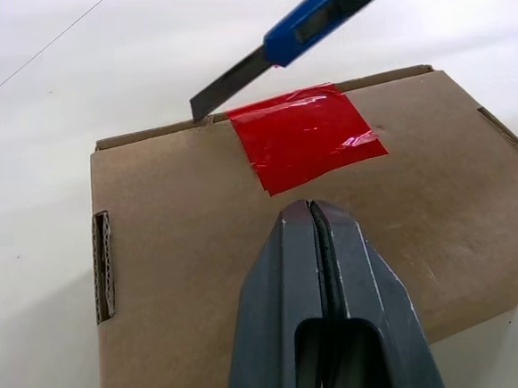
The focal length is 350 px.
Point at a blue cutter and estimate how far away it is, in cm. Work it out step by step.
Position in the image: (308, 25)
Opposite edges: (281, 21), (304, 52)
Size in the image = sqrt((304 - 281)^2 + (52 - 21)^2) = 39 px
Real size ≈ 1.2 cm
Distance = focal length * real size / size in the image = 350 * 1.2 / 39 = 10.8 cm
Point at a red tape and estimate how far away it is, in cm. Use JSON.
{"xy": [303, 136], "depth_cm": 13.3}
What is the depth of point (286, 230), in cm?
8.2
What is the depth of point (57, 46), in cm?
27.5
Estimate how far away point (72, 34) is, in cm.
28.6
